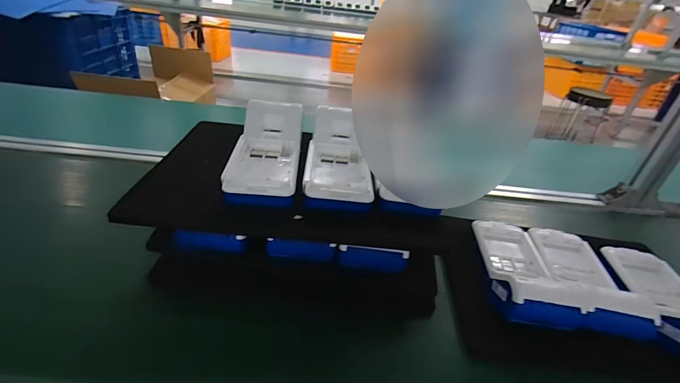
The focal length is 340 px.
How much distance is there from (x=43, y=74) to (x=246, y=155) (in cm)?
156.2

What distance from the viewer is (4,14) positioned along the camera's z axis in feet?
4.013

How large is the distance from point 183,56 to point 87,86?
0.601 metres

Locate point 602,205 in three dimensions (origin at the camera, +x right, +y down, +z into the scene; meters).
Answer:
(0.521, 0.028, 0.677)

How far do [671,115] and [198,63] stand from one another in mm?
2084

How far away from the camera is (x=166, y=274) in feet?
1.327

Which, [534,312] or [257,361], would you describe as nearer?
[534,312]

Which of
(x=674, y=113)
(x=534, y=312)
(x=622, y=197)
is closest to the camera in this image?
(x=534, y=312)

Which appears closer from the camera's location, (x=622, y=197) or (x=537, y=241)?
(x=537, y=241)

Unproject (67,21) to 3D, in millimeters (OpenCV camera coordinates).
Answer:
(-1117, -694, 1399)

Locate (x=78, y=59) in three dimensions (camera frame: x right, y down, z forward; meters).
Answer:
(-1.138, -0.576, 1.487)

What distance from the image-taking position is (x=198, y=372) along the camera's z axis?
0.386m

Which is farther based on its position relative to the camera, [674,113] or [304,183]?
[674,113]

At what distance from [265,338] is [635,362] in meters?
0.418

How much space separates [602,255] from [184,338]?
58.2 cm

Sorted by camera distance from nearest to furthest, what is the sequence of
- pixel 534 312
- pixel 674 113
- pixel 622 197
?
pixel 534 312, pixel 674 113, pixel 622 197

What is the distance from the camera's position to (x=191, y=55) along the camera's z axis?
200.3 cm

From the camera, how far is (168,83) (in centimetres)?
191.7

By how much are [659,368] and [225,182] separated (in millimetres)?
507

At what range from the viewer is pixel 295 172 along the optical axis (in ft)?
1.301

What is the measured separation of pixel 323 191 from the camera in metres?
0.372

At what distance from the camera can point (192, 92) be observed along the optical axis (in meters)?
1.903

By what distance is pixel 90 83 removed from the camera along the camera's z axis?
152.2cm
